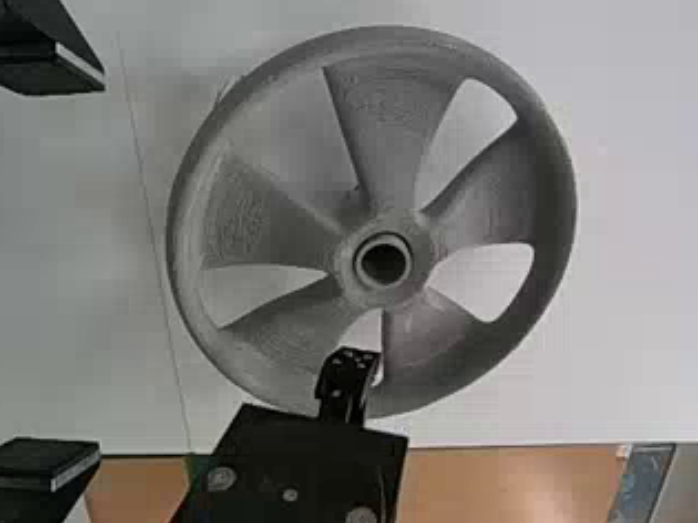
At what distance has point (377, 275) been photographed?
0.34 meters

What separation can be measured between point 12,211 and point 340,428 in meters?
0.38

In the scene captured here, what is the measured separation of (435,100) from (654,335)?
38.5 cm

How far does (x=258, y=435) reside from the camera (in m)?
0.22

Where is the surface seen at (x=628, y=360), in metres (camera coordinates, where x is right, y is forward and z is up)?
(0.296, 0.515, -0.105)

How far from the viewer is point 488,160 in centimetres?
32.3

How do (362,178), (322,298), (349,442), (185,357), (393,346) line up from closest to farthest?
(349,442) < (362,178) < (322,298) < (393,346) < (185,357)

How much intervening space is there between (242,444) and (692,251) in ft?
1.50

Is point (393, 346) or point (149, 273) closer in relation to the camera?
point (393, 346)

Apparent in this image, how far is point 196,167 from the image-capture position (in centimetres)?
26.8

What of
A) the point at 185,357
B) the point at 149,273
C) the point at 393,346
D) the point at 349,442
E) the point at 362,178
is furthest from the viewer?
the point at 185,357

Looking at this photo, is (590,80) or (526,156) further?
(590,80)

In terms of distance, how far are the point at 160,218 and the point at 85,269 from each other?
0.309 ft

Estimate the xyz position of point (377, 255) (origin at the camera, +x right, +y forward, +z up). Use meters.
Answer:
(0.020, 0.343, 0.004)

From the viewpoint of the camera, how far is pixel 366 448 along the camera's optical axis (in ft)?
0.71

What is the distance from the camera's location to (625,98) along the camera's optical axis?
40.0 centimetres

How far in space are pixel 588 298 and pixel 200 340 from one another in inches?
14.66

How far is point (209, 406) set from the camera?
1.695ft

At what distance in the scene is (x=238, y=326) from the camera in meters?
0.36

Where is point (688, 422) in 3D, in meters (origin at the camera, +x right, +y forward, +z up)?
(0.389, 0.557, -0.184)

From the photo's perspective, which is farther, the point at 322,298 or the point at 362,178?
the point at 322,298

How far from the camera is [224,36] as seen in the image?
36.5 centimetres
